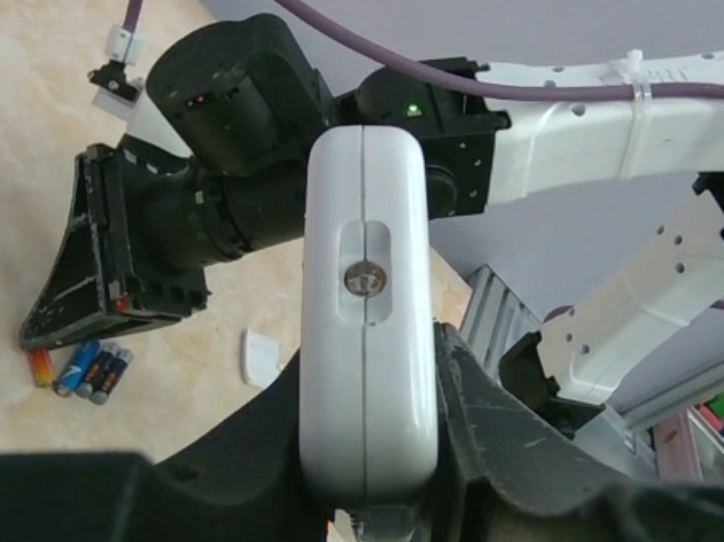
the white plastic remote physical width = 1.6 cm.
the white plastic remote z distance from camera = 9.1 cm.
